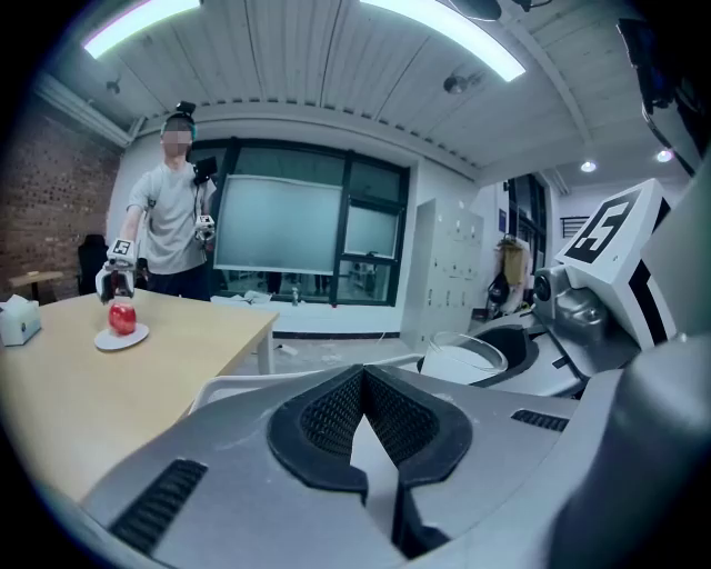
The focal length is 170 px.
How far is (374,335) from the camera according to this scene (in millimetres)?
2130

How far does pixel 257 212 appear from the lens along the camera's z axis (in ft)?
6.142

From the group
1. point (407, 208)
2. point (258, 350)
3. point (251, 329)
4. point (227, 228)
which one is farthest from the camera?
point (407, 208)

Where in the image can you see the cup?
(464, 359)

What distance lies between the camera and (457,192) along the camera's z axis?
228.9 cm

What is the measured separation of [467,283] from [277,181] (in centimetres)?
282.1

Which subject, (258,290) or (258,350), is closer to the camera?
(258,350)

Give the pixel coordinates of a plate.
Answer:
[114, 341]

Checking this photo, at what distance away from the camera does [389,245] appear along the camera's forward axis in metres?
2.442

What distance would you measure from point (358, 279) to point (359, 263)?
8.82 inches

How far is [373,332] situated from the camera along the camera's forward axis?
212.0 cm

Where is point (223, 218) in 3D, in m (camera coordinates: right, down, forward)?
(-1.779, -0.834, 1.750)

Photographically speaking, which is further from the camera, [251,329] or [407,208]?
[407,208]

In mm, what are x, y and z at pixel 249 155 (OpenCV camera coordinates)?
(-1547, -1773, 1744)

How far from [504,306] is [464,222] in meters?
1.582

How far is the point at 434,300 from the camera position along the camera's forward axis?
1.862 metres

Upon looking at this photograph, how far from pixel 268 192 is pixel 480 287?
12.082 feet

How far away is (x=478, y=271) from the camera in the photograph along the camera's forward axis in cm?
200.9

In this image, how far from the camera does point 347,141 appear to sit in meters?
1.825
